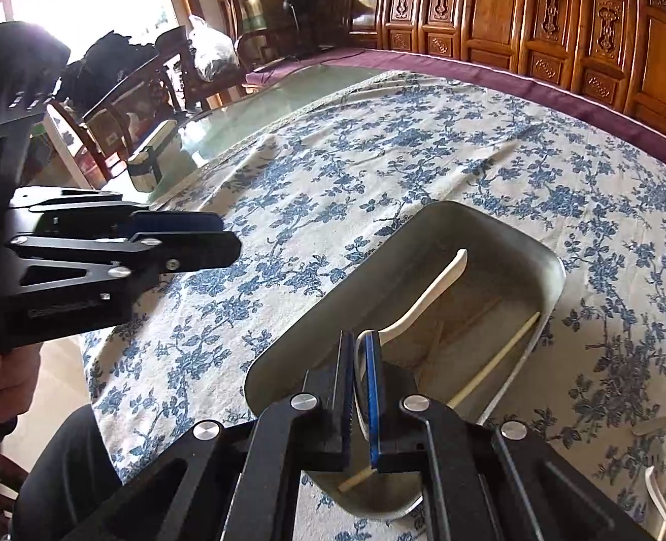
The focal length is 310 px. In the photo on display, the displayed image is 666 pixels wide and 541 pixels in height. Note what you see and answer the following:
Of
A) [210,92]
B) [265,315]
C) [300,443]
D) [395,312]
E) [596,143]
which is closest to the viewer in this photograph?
[300,443]

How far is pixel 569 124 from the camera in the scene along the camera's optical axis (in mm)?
378

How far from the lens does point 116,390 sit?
242 millimetres

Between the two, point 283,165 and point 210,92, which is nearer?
point 283,165

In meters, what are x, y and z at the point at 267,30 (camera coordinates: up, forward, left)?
(1.294, 1.303, 0.390)

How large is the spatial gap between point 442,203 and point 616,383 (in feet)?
0.68

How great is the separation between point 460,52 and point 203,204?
4.063 ft

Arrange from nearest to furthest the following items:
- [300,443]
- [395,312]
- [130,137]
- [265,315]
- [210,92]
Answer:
[300,443] < [395,312] < [265,315] < [130,137] < [210,92]

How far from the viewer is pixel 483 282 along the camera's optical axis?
236 mm

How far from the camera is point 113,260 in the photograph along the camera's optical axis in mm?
95

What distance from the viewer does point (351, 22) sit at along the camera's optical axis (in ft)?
4.30

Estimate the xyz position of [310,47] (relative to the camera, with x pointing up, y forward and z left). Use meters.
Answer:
(1.233, 1.415, 0.153)

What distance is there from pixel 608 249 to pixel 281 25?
1823 mm

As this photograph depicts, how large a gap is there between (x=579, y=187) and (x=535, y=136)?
0.13 m

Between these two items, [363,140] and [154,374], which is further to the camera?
[363,140]

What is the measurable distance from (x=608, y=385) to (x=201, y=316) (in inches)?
14.04

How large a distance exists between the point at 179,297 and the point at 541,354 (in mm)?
337

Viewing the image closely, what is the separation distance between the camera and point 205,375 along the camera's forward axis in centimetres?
23.8

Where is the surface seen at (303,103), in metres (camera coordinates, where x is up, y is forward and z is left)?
(0.340, 0.575, 0.065)

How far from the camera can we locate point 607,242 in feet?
0.75

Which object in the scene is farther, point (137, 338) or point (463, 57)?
point (463, 57)

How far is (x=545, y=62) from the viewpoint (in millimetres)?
749

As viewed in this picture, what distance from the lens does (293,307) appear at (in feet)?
0.87
